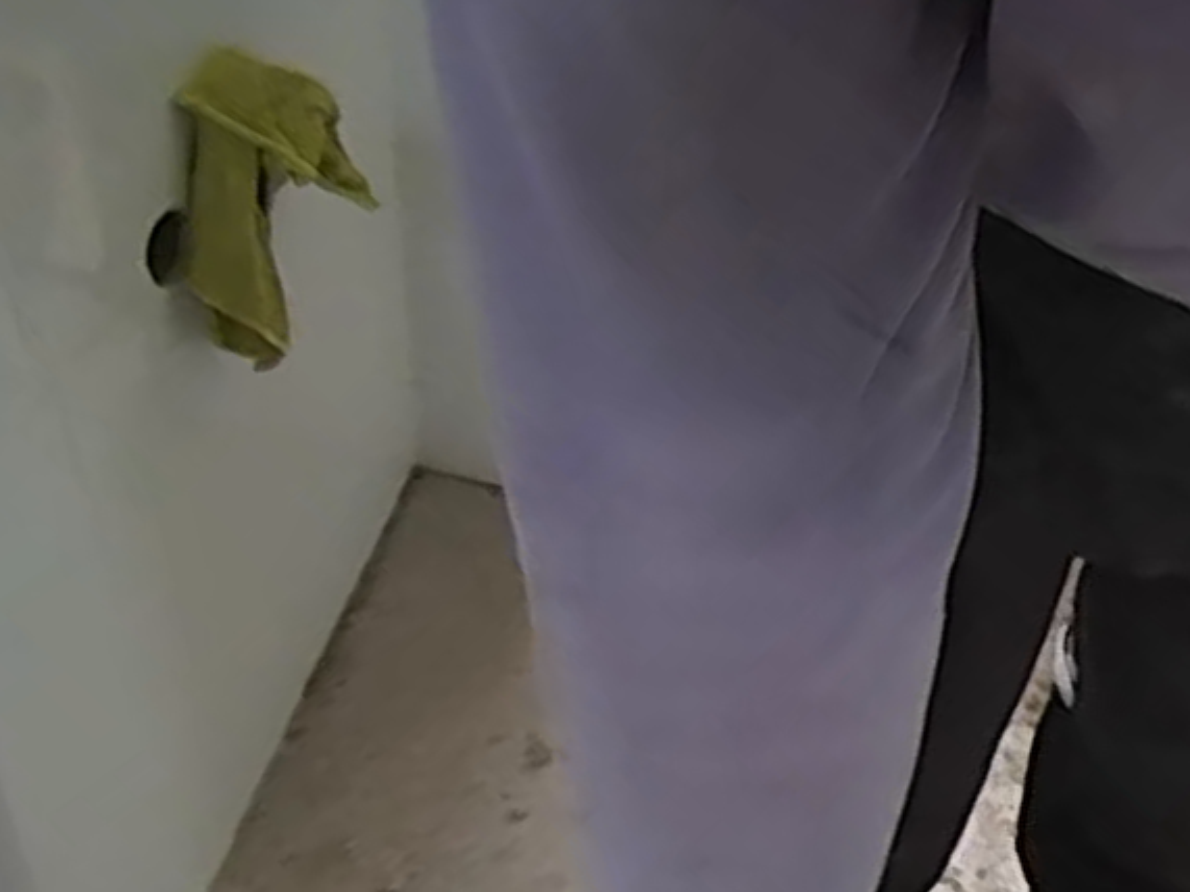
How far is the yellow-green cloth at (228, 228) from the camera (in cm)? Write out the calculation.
Edges: (249, 53), (259, 370)
Real size ≈ 19.3 cm
Apparent size = √((259 - 249)² + (370 - 53)²) = 317 px
Focal length ≈ 1350 px
Distance = focal length × real size / apparent size = 1350 × 19.3 / 317 = 82.2 cm
